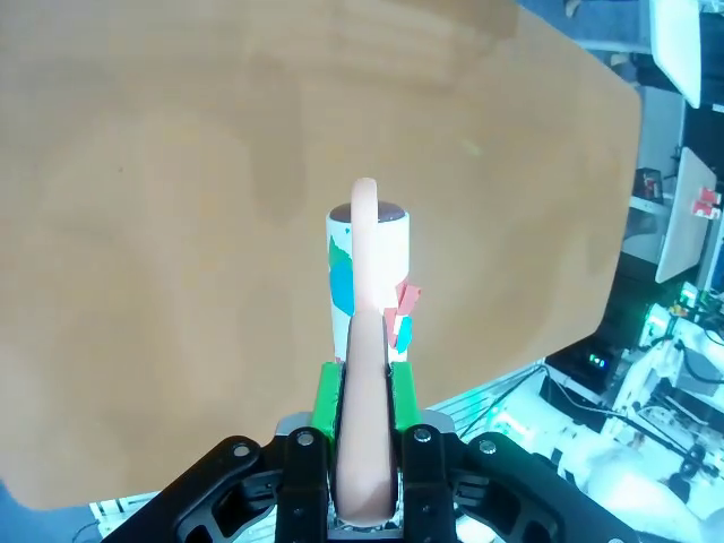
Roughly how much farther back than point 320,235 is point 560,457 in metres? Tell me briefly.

The depth of point 560,457 exceeds that of point 320,235 by 0.392 meters.

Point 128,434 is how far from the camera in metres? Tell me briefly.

Relative to the camera, point 128,434 sits at a depth of 0.344 meters.

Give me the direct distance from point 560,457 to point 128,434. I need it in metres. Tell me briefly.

distance from point 560,457 to point 128,434 is roughly 0.852 meters

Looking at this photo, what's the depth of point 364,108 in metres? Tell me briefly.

From the lens, point 364,108 is about 0.376 meters away.

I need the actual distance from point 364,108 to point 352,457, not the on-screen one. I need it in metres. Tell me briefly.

The actual distance between point 364,108 and point 352,457 is close to 0.343 meters.

